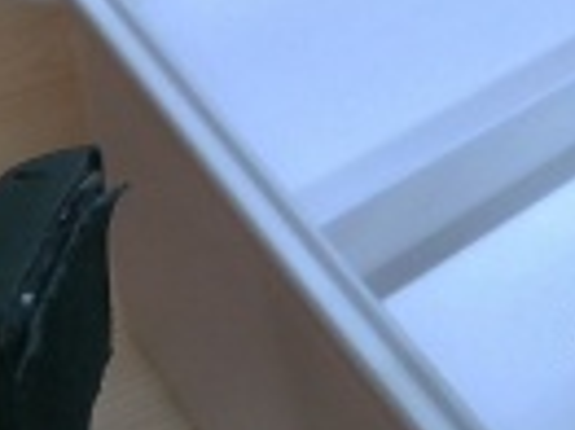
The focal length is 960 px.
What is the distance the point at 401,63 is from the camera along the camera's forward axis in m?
0.172

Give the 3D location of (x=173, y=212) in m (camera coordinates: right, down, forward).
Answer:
(-0.019, -0.001, 0.157)

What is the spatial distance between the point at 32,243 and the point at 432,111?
4.02 inches

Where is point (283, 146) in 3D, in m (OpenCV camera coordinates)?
(-0.001, -0.012, 0.160)

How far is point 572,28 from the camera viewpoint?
0.181 metres

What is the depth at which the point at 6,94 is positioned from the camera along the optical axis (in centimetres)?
28.7

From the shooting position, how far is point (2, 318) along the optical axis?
2.72 inches

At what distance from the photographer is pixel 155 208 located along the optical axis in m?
0.166

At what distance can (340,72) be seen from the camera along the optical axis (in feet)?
0.558

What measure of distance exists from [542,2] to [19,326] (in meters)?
0.141

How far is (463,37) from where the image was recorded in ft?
0.580

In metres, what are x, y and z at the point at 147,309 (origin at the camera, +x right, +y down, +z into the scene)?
(-0.031, 0.021, 0.212)

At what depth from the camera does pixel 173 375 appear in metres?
0.225

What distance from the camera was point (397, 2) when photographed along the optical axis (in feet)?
0.591
